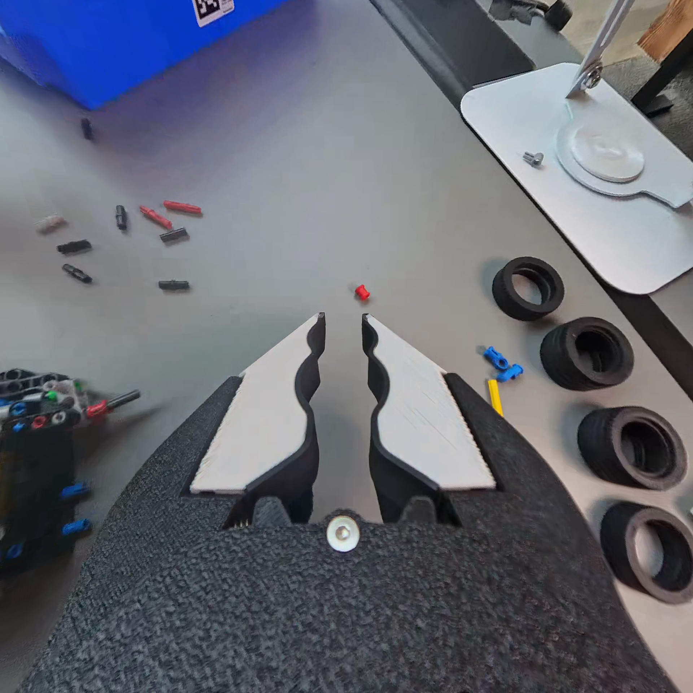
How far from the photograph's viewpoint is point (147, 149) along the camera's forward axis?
0.702 ft

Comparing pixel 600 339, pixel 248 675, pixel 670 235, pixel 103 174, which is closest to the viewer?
pixel 248 675

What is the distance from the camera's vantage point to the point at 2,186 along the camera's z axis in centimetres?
19.3

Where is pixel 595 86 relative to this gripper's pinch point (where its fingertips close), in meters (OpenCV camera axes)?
(0.218, -0.214, 0.103)

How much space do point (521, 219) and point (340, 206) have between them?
0.141m

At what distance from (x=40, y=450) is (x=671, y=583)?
31.4 centimetres

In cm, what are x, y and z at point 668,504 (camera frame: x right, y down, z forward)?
(18.6, 9.2, 16.8)

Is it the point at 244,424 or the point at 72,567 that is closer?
the point at 244,424

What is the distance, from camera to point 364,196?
0.720 feet

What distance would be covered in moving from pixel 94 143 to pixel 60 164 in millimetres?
28

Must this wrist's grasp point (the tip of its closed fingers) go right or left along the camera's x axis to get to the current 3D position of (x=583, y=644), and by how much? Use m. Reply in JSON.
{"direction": "right", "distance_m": 0.033}

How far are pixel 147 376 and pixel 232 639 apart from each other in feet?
0.523

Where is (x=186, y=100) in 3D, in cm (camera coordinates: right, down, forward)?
(-12.8, -19.7, 23.3)

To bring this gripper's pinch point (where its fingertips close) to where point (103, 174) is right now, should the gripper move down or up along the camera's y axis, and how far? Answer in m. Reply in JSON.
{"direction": "up", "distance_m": 0.107}

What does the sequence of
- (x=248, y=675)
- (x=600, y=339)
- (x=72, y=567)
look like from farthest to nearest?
(x=600, y=339), (x=72, y=567), (x=248, y=675)

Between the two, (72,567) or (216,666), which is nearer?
(216,666)

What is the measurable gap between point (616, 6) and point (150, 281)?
37.5 cm

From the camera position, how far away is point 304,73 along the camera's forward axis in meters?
0.256

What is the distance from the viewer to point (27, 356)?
0.162 m

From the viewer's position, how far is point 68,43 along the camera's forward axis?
0.185m

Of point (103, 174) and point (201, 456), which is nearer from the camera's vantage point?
point (201, 456)

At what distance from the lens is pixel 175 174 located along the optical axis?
21.0 centimetres

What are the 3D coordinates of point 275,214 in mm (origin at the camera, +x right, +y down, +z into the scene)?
(-50, -94, 207)

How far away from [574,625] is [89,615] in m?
0.073

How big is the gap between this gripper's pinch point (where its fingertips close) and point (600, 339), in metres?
0.162

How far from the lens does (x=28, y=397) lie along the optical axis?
14.6 centimetres

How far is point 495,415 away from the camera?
8.0 cm
